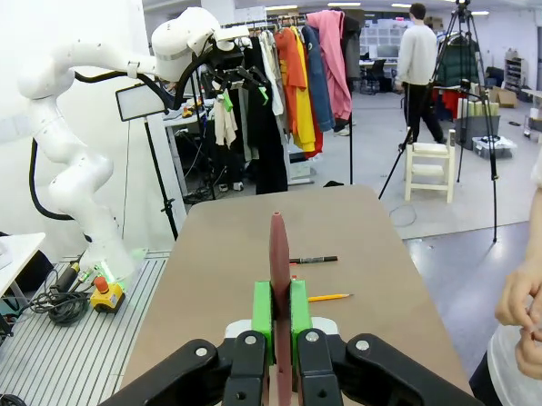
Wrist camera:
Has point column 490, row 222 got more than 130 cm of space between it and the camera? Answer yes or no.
Yes
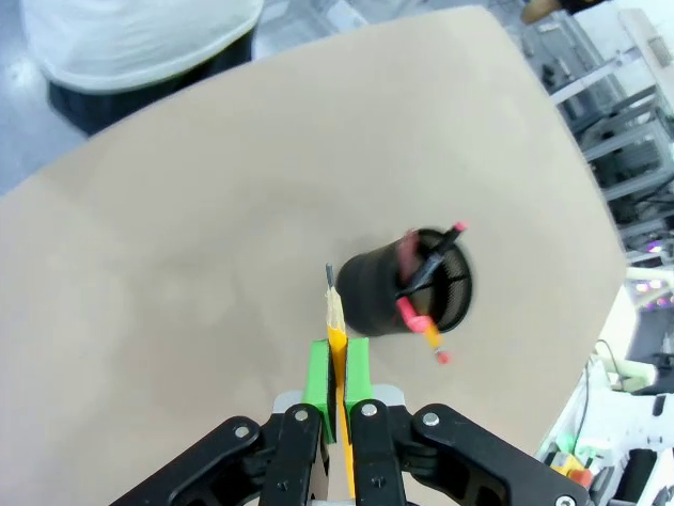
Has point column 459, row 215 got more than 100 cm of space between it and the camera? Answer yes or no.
No
